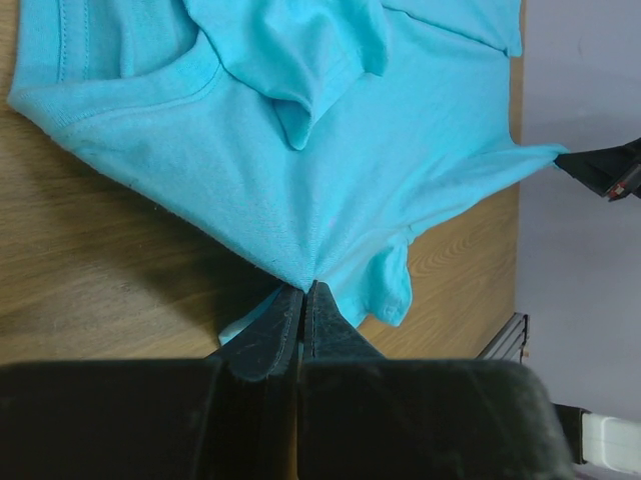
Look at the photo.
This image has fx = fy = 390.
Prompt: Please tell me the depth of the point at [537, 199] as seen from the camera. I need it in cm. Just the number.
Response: 71.0

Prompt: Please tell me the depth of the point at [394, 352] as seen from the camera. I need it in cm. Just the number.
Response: 39.2

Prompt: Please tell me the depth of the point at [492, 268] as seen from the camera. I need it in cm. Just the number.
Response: 61.3

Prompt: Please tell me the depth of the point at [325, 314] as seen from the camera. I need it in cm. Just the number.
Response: 10.5

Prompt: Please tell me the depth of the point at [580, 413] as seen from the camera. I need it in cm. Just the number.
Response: 46.5

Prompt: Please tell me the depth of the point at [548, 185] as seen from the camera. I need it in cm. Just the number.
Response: 69.4

